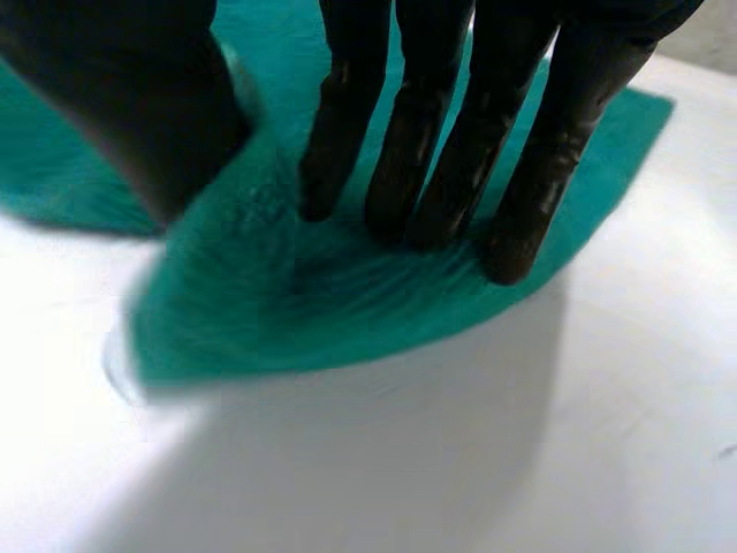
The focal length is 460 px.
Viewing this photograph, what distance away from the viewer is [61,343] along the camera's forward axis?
10.5 centimetres

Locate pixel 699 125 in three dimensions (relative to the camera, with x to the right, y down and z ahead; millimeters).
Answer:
(243, -107, 325)

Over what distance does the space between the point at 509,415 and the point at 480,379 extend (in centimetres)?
1.1

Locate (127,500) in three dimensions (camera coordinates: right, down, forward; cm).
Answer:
(-4.4, 4.2, 8.4)

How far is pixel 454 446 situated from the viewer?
0.101m

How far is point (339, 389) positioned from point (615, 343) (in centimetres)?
8.6

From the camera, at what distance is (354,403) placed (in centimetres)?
10.5

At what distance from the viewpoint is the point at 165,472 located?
0.088 metres

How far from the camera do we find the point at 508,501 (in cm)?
9.4

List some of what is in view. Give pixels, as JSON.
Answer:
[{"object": "towel", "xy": [346, 300]}]

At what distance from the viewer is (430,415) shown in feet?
0.348

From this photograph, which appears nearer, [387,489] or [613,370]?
[387,489]

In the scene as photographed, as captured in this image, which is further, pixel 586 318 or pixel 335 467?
pixel 586 318

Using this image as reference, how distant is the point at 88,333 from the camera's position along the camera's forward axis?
0.354 ft

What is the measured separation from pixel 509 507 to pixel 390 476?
25 mm

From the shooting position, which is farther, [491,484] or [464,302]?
[464,302]

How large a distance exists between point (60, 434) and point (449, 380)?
8.6cm

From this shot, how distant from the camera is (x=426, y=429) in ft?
0.339
